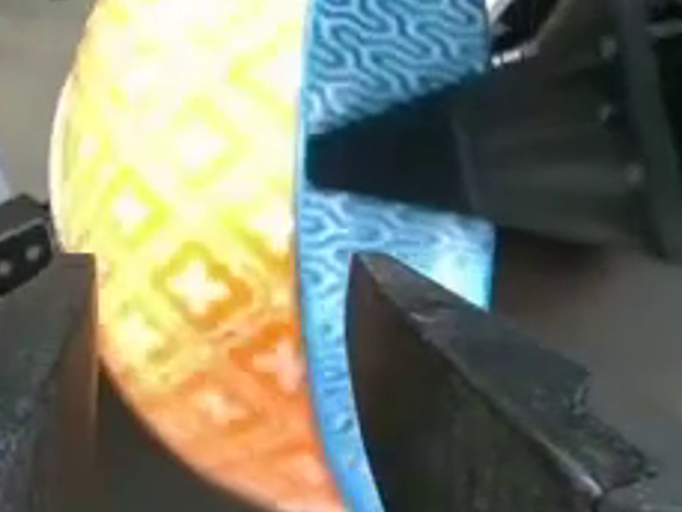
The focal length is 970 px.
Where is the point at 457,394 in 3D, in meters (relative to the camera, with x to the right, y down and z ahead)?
(0.009, 0.011, 0.082)

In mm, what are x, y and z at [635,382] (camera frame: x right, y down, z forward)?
(151, 64, 564)

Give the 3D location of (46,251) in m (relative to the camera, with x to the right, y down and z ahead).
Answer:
(-0.165, -0.002, 0.527)

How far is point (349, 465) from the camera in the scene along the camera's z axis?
0.17 metres

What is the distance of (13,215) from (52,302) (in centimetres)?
45.1

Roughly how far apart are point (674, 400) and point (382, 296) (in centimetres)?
49.6

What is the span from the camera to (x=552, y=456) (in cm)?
7.0

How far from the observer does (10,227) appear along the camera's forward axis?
505 millimetres

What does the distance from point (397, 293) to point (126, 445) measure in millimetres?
421

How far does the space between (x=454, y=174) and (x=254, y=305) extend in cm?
7.6

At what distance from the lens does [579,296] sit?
0.60 metres

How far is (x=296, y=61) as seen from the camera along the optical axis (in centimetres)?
14.7

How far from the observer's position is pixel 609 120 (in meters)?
0.20

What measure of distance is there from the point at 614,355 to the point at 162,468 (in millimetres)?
255

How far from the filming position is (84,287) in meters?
0.09

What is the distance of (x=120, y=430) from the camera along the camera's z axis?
0.50m

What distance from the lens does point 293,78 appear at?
146mm
